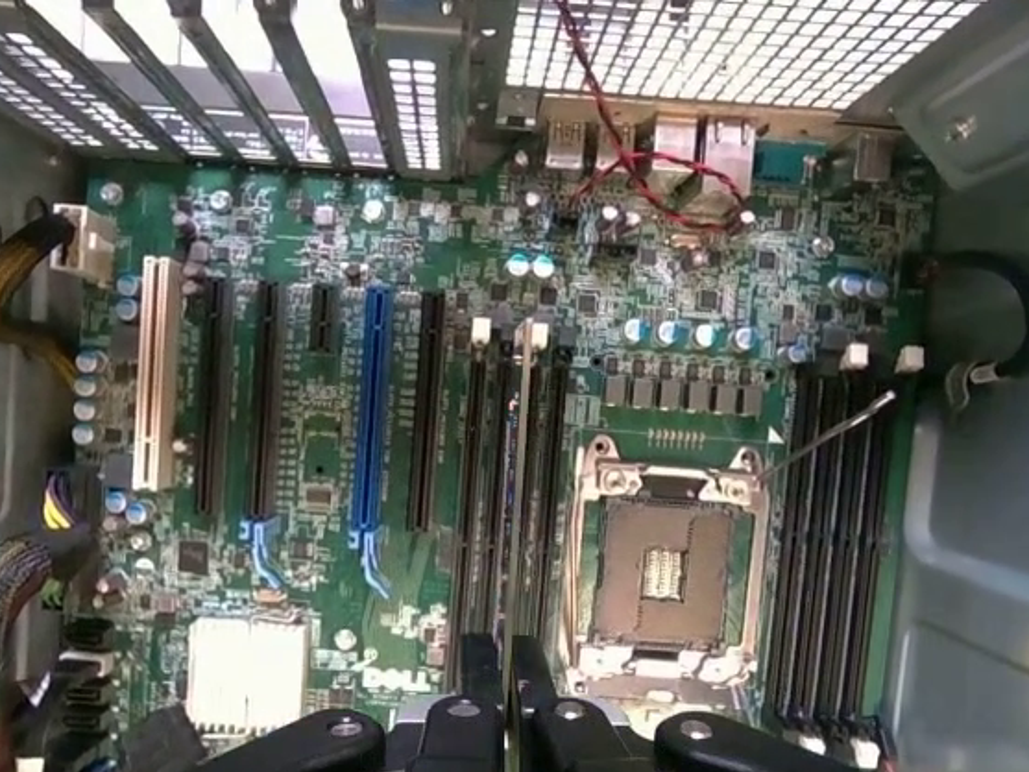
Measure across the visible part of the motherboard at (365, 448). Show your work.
True size ~ 28.0 cm
Endpoints: (77, 458), (807, 433)
Size in pixels = sqrt((807 - 77)**2 + (458 - 433)**2) = 730 px
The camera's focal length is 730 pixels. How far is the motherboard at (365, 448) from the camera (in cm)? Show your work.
Distance from the camera = focal length * true size / size in pixels = 730 * 28.0 / 730 = 28.0 cm
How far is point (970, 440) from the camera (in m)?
0.252
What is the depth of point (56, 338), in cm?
26.9
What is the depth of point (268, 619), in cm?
27.9
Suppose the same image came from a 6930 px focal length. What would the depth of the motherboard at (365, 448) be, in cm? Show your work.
Distance from the camera = focal length * true size / size in pixels = 6930 * 28.0 / 730 = 265.8 cm
